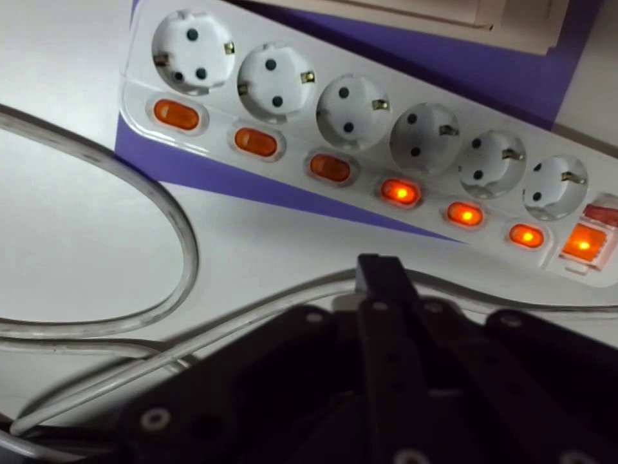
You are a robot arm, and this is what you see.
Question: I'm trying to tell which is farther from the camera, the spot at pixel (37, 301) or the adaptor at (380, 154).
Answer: The spot at pixel (37, 301).

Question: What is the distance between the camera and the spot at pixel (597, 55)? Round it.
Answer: 29 cm.

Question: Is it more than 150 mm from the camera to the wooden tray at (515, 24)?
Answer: Yes.

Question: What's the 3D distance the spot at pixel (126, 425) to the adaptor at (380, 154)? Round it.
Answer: 20 cm.

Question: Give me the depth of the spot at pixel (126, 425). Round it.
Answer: 8 cm.

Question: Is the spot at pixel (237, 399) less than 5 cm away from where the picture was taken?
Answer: No.

